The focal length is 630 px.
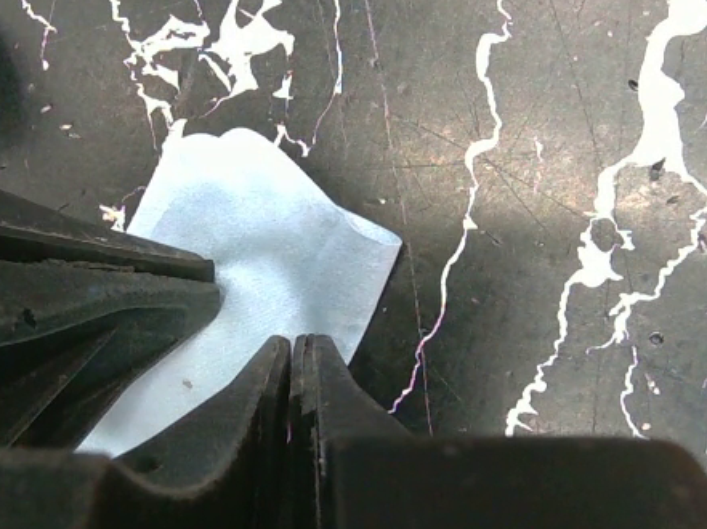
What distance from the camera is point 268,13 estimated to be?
6.05 inches

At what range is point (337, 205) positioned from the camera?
0.151 metres

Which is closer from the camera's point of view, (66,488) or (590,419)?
(66,488)

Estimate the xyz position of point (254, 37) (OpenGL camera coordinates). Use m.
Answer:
(-0.024, 0.056, -0.154)

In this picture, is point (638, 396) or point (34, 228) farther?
point (638, 396)

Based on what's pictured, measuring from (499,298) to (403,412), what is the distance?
0.035 meters

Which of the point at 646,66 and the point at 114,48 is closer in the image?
the point at 646,66

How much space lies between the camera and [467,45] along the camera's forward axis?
0.146 m

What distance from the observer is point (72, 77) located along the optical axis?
163 mm

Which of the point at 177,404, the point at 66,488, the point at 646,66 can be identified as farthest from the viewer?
the point at 177,404

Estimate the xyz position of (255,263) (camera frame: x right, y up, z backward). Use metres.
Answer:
(-0.024, 0.000, -0.154)

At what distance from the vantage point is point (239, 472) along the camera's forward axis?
76 mm

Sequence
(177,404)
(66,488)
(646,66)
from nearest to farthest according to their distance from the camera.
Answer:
(66,488) < (646,66) < (177,404)

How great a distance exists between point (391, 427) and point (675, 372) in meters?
0.082

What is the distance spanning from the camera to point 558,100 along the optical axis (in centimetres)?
14.3

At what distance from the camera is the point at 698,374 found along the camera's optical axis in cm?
13.9

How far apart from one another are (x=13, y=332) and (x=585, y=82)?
0.124 m

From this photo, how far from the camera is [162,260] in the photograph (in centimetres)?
13.4

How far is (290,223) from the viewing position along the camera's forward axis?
15.2 centimetres

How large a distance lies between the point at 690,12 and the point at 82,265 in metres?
0.135

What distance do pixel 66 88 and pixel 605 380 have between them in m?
0.152

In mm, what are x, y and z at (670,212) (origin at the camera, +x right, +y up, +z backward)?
(69, 11, -139)

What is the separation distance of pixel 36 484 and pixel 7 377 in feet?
0.279
